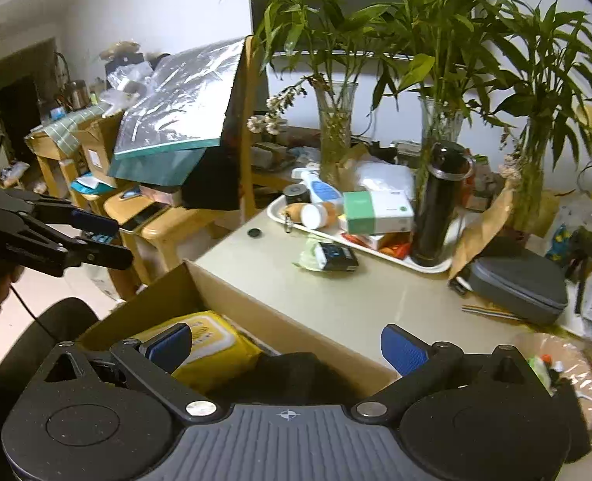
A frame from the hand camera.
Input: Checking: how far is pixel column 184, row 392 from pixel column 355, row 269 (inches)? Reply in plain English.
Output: Measured in 3D, the distance from pixel column 184, row 392 to pixel column 355, row 269 is 19.4 inches.
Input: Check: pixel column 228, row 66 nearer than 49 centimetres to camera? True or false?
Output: False.
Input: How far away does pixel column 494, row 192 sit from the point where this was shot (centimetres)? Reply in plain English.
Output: Pixel column 494, row 192 lies at roughly 77.4 centimetres from the camera.
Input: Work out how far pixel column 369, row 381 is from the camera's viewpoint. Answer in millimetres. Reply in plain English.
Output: Pixel column 369, row 381 sits 218 millimetres from the camera.
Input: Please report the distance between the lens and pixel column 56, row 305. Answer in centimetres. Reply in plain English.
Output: Pixel column 56, row 305 lies at roughly 34.1 centimetres from the camera.
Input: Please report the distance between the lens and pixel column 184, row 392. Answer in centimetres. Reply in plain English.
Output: In camera coordinates, pixel column 184, row 392 has a depth of 5.9 centimetres.
